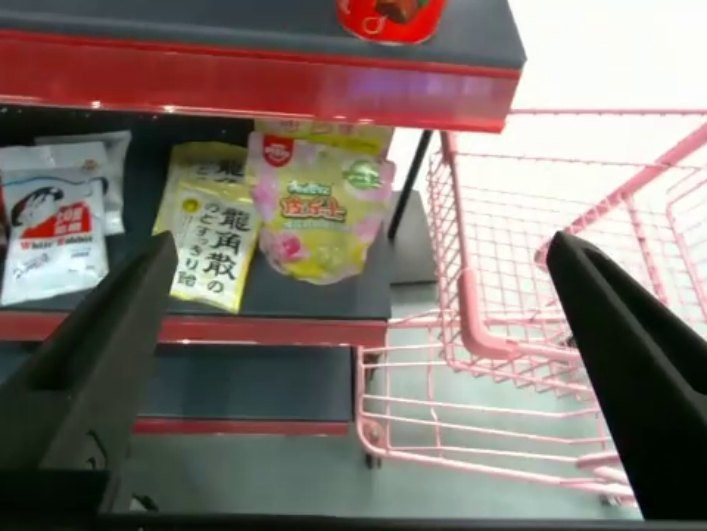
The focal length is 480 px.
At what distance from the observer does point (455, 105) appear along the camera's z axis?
1.025 feet

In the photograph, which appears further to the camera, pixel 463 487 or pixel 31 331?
pixel 463 487

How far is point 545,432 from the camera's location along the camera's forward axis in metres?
1.121

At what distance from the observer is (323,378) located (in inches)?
39.99

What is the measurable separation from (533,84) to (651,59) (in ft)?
1.934

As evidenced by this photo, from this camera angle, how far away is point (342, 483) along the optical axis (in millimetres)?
1036

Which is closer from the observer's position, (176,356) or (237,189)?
(237,189)

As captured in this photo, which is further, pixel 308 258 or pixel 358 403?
pixel 358 403

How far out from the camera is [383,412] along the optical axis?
102.0 cm

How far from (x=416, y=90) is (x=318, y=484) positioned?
93.4cm

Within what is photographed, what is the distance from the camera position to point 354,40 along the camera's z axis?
0.939 feet

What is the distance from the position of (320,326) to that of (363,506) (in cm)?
56.6

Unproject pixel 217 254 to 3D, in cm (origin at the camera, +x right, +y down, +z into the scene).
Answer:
(-18.6, -1.5, 64.6)

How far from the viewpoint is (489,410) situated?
1.088m

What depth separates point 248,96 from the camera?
0.290 metres

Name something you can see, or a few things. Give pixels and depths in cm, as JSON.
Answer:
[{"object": "pink cart", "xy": [486, 347], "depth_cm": 43.8}]

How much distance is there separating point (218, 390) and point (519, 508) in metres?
0.696

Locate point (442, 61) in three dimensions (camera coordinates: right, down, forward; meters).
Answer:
(0.053, -0.123, 0.295)
